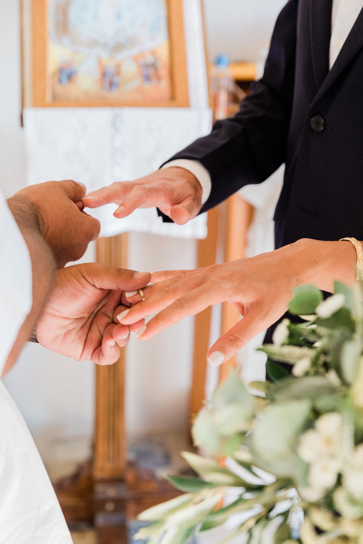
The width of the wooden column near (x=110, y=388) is 8 centimetres.
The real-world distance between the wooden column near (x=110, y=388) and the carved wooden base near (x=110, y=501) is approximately 33 centimetres.
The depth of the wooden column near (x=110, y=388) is 218 centimetres.
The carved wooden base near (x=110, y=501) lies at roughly 217 centimetres from the camera.
